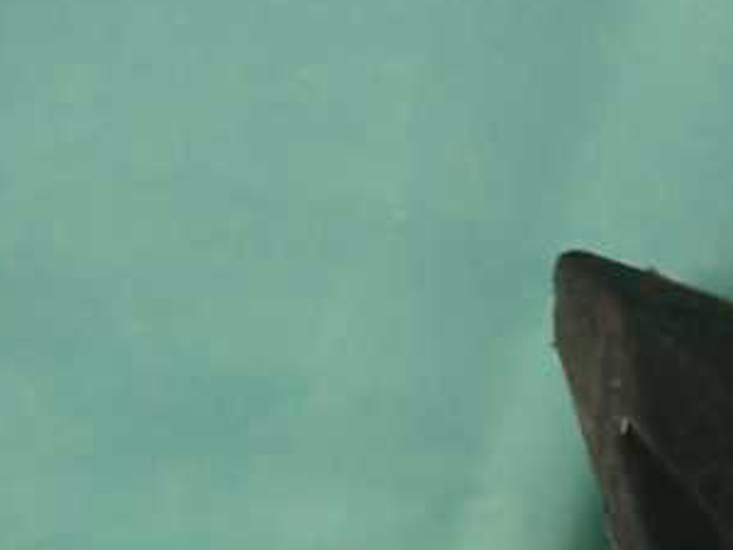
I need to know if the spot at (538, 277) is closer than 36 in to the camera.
yes

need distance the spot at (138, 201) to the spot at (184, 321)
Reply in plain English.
Straight-line distance, the spot at (138, 201) to the spot at (184, 321): 1.3 in.

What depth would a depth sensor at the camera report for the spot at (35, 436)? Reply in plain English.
From the viewpoint of this photo, the spot at (35, 436) is 15.5 in away.

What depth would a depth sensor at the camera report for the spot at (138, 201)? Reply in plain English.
The distance from the camera to the spot at (138, 201) is 14.6 in.

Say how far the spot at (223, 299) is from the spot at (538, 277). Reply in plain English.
The distance from the spot at (223, 299) to the spot at (538, 277) is 2.9 in.

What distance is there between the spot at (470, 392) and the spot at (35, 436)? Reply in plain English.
Measured point to point, the spot at (470, 392) and the spot at (35, 436) are 4.3 in apart.

